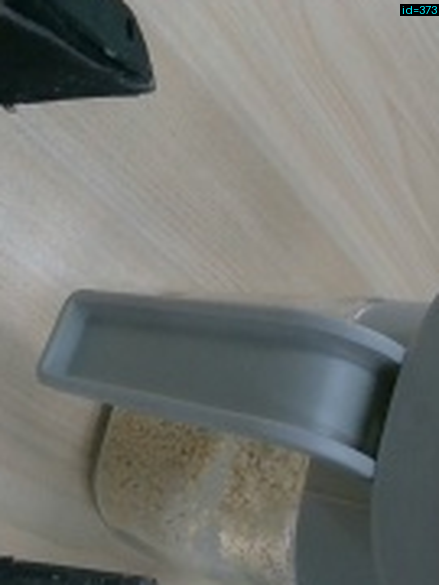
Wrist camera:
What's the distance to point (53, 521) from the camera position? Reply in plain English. The z-distance from the camera to point (53, 521) is 178 millimeters.
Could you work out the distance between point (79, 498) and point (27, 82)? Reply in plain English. The distance of point (79, 498) from point (27, 82) is about 125 millimeters.
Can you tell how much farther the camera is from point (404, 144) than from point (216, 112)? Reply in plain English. How much farther point (404, 144) is than point (216, 112) from the camera: 85 millimeters.
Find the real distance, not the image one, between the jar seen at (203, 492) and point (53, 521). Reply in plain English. From the jar seen at (203, 492) to point (53, 521) it is 46 millimeters.
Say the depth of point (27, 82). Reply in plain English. In camera coordinates, point (27, 82) has a depth of 89 millimeters.
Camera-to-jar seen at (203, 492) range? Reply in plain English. The distance from the camera to the jar seen at (203, 492) is 158 millimeters.
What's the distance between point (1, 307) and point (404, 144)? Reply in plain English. A straight line from point (1, 307) to point (404, 144) would be 200 millimeters long.
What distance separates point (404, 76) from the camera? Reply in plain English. The image puts point (404, 76) at a depth of 302 millimeters.
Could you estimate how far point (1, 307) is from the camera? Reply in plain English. Point (1, 307) has a depth from the camera of 166 millimeters.
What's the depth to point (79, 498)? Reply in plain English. Looking through the camera, point (79, 498) is about 184 millimeters away.
